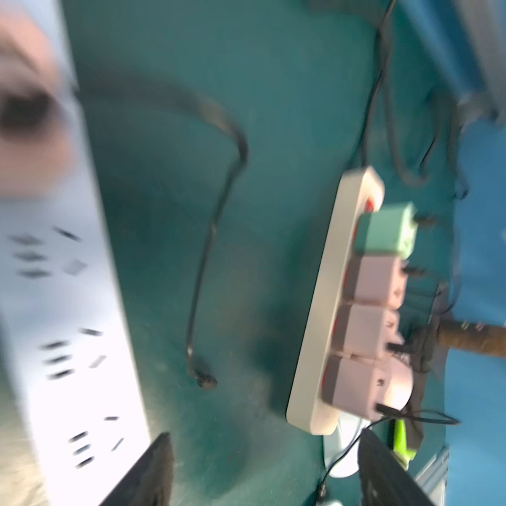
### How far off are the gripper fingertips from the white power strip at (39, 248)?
The white power strip at (39, 248) sits 11 cm from the gripper's fingertips.

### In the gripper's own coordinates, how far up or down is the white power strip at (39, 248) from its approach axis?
For the arm to point straight at the white power strip at (39, 248), its up/down shift in the gripper's frame is 5 cm up.

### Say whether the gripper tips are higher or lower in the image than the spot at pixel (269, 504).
The gripper tips are higher in the image.

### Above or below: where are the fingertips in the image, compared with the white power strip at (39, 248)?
In the image, the fingertips are below the white power strip at (39, 248).

